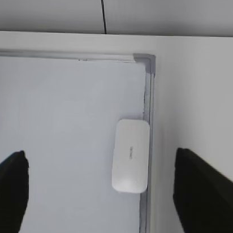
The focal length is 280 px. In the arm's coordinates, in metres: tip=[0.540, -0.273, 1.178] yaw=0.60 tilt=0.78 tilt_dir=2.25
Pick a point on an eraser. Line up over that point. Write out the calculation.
Eraser: pixel (130, 155)
Going straight down, the gripper lands at: (114, 201)
Gap right in the image ~ 0.031 m
Gap up in the image ~ 0.078 m
Image right, in the arm's axes = (cos(yaw), sin(yaw)) = (cos(0.60), sin(0.60)) = (0.825, 0.565)
Image up, in the arm's axes = (-sin(yaw), cos(yaw)) = (-0.565, 0.825)
Move = gap right * image right + gap up * image up = 0.031 * (0.825, 0.565) + 0.078 * (-0.565, 0.825) = (-0.018, 0.082) m
Goal = tip + move = (0.540, -0.273) + (-0.018, 0.082) = (0.522, -0.191) m
Distance to move = sqrt((-0.018)**2 + 0.082**2) = 0.084 m
Already lined up (within 0.02 m)? 0.084 >= 0.02, so no
